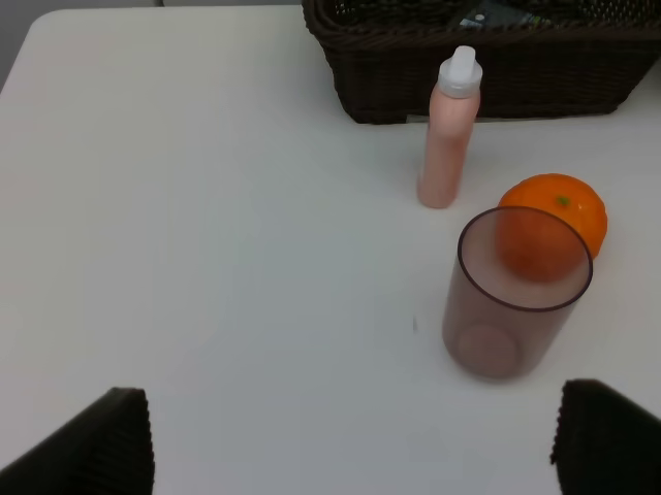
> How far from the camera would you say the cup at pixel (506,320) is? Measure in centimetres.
I'd estimate 32.7 cm.
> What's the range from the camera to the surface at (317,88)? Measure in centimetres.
The camera is 56.8 cm from the surface at (317,88).
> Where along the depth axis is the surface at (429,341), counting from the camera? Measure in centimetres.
42.0 cm.
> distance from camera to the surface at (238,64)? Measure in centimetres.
58.6 cm or so.
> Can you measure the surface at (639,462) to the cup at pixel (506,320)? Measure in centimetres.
roughly 24.1 cm
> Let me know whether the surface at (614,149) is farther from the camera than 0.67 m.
nope
